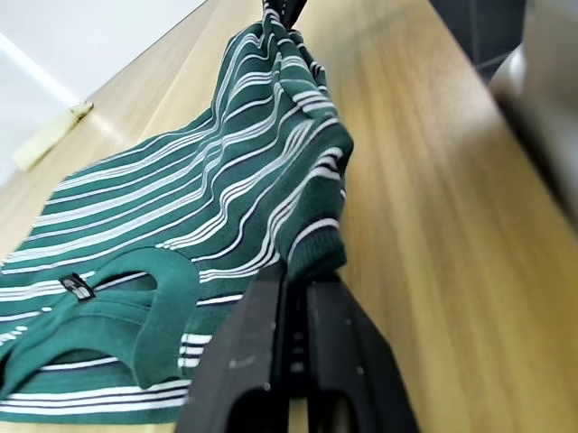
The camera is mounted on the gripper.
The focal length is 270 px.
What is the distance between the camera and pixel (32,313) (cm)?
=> Roughly 21.8 cm
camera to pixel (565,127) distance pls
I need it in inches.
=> Roughly 4.2 in
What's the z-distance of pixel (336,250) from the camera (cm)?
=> Roughly 7.9 cm
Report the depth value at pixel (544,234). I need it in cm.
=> Roughly 10.4 cm
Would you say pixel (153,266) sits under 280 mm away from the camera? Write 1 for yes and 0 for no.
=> 1
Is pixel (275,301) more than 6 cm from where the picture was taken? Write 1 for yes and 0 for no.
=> 1
